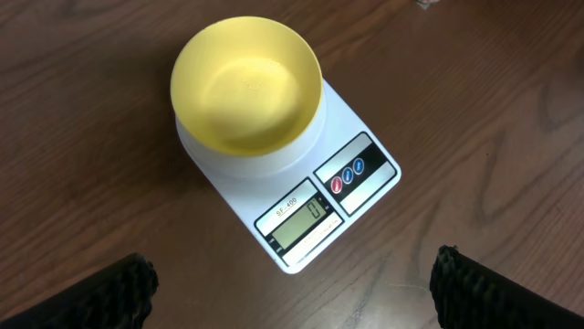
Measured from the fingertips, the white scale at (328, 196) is 19 cm away.
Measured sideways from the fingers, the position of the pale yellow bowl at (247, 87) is 4 cm left.
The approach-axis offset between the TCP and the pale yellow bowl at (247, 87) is 21 cm.
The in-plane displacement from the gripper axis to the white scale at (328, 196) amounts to 3 cm right and 8 cm down.
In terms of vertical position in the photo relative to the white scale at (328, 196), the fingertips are further down.
